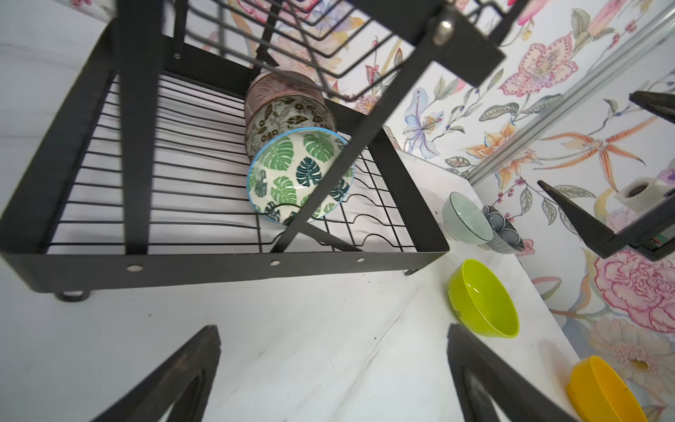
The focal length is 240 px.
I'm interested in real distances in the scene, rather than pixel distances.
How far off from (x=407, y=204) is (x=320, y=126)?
189mm

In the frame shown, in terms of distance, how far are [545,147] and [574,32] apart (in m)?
0.26

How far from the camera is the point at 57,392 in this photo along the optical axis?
0.15 meters

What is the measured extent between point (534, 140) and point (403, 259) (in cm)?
68.6

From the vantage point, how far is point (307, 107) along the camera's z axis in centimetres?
31.6

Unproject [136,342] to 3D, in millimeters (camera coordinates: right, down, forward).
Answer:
(-148, 97, 178)

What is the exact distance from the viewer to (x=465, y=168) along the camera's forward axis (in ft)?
2.66

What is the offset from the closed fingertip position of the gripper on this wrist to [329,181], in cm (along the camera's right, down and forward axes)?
(-0.2, -6.5, 5.5)

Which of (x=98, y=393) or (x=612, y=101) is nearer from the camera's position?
(x=98, y=393)

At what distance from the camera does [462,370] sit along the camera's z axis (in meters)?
0.09

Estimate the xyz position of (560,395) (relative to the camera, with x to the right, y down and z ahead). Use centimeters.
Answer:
(37.3, 29.3, 39.0)

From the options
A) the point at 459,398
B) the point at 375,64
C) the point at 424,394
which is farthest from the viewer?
the point at 375,64

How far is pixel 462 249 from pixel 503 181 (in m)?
0.40

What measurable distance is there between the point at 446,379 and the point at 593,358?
31.6 centimetres

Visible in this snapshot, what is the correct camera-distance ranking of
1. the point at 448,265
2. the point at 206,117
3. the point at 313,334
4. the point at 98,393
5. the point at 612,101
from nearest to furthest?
1. the point at 98,393
2. the point at 313,334
3. the point at 206,117
4. the point at 448,265
5. the point at 612,101

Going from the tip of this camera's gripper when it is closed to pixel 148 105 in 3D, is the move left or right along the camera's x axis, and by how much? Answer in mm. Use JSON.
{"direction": "left", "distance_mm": 68}

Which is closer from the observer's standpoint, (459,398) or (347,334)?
(459,398)

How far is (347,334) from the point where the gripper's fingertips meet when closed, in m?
0.19

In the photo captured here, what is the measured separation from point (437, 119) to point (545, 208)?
372 millimetres

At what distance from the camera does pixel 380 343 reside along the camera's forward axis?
11.02 inches

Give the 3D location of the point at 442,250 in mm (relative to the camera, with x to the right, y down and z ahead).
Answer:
(155, 60, 340)

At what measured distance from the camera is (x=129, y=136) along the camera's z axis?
9.5cm

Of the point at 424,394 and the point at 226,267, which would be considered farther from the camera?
the point at 424,394

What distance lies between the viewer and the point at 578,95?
613 mm

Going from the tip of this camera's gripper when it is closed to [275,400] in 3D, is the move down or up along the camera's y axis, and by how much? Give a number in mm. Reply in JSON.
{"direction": "down", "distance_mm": 103}

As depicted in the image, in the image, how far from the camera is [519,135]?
0.71 meters

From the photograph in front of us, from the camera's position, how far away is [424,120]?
25.58 inches
